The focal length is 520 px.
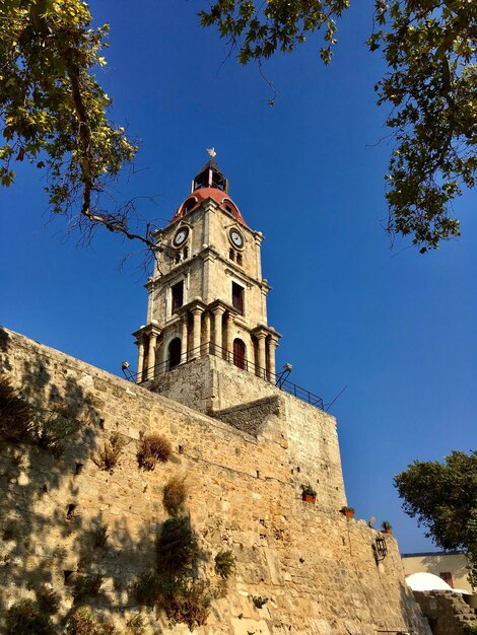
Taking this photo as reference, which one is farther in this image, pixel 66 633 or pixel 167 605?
pixel 167 605

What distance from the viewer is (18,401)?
25.8 ft

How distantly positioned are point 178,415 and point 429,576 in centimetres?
1931

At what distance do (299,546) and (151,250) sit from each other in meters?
7.92

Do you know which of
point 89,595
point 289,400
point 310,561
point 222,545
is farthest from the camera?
point 289,400

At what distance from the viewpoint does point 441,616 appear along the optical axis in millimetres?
18891

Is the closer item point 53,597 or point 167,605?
point 53,597

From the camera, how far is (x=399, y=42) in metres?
8.29

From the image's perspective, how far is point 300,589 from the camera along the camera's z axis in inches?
460

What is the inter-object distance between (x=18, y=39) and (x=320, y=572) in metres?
12.7

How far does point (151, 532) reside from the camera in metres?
9.05

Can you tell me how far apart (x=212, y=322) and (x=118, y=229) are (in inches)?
712

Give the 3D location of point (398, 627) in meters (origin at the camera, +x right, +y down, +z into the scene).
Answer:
(4.68, 9.08, 15.12)

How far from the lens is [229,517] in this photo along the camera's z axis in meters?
10.8

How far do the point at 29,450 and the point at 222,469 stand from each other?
14.9ft

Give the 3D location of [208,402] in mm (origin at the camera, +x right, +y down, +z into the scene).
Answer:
(-1171, 3314, 20203)

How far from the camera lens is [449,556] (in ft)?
131

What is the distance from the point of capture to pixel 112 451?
8961 mm

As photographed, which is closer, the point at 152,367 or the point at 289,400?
the point at 289,400

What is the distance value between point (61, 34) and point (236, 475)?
8935 mm

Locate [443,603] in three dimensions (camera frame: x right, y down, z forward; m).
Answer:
(7.55, 10.55, 19.08)

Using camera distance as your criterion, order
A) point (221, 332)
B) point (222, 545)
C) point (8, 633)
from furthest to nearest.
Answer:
1. point (221, 332)
2. point (222, 545)
3. point (8, 633)

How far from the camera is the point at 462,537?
30422 mm
